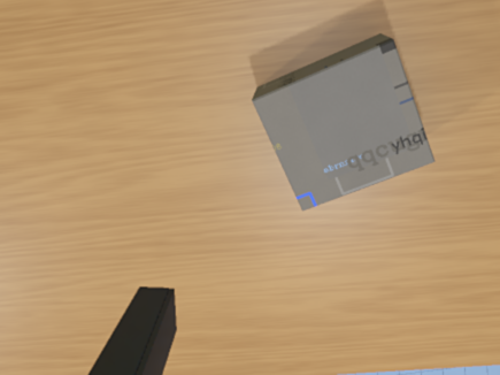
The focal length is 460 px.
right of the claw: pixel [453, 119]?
yes
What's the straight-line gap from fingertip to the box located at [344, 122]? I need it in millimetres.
127 mm
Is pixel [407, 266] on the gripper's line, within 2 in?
no
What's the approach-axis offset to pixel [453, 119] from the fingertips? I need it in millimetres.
160 mm
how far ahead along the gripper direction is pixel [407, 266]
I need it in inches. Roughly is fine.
6 in
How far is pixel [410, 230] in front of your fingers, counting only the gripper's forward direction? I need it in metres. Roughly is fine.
0.16 m
